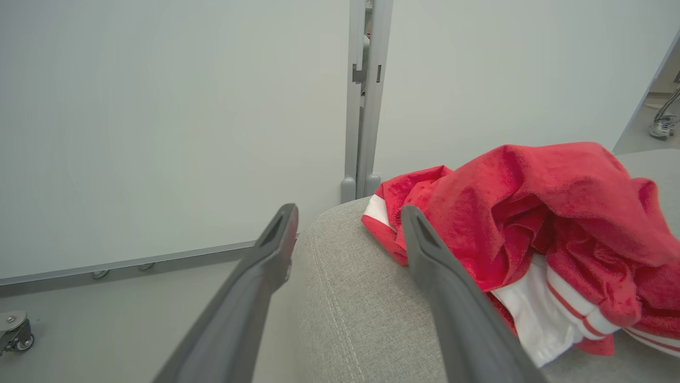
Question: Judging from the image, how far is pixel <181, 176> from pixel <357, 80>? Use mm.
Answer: 430

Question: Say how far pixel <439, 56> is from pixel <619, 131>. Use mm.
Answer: 809

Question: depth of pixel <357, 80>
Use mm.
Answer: 555

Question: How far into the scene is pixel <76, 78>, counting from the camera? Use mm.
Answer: 416

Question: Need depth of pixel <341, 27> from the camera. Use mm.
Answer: 493

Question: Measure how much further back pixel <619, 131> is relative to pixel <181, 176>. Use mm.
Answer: 306

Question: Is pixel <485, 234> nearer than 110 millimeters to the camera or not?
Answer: no

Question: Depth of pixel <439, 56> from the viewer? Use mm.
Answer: 568

